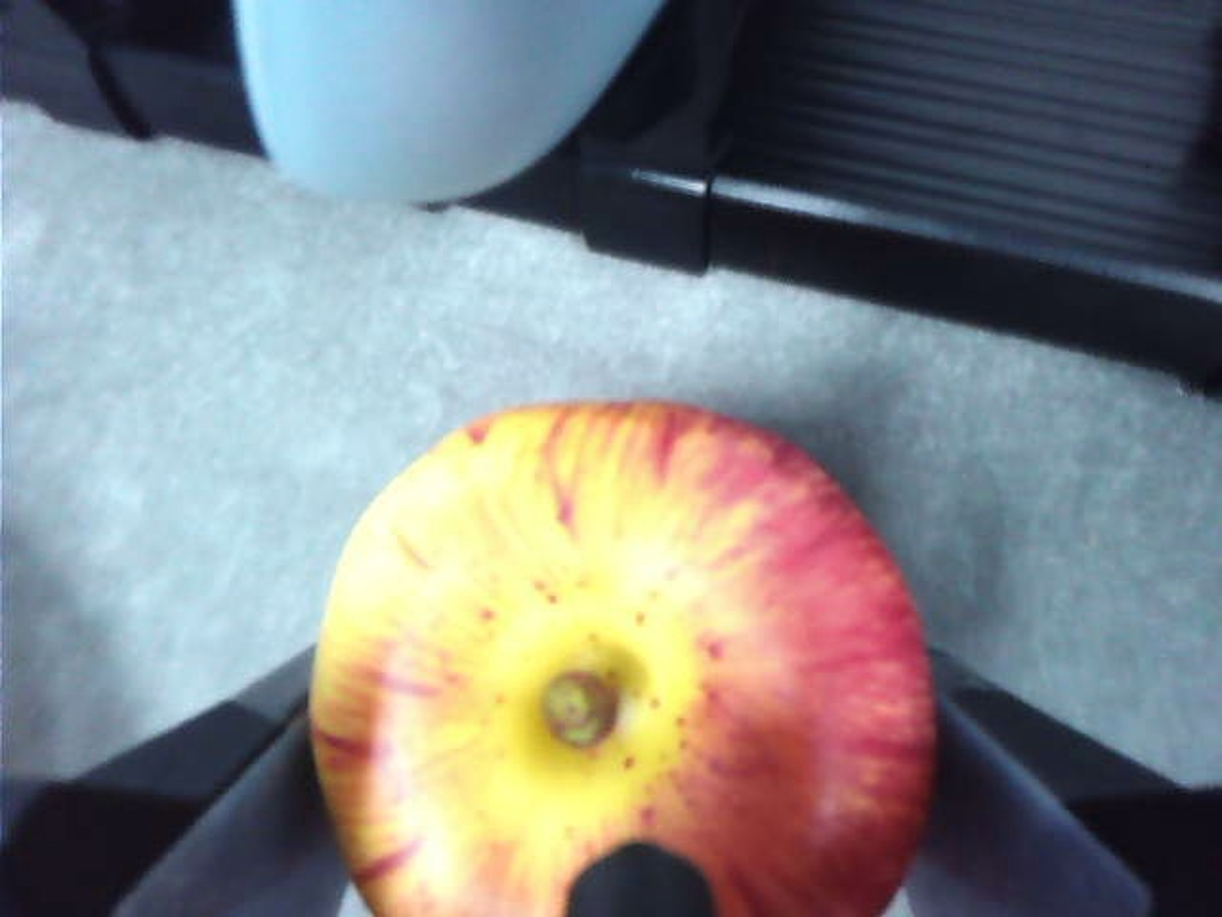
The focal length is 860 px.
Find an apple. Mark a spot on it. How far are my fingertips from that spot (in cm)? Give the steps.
Where the fingertips would meet: at (625, 622), depth ≈ 13.4 cm
Apple: at (617, 625), depth ≈ 8.0 cm
Ahead = object depth − fingertip depth = 8.0 − 13.4 = -5.4 cm
Right of the fingertips ≈ -0.1 cm
Down from the fingertips ≈ -1.0 cm
Distance = √(ahead² + right² + down²) = √((-5.4)² + (-0.1)² + (-1.0)²) = 5.5 cm
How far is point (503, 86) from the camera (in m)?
0.08
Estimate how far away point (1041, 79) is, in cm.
16.0
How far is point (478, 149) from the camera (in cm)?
8.6
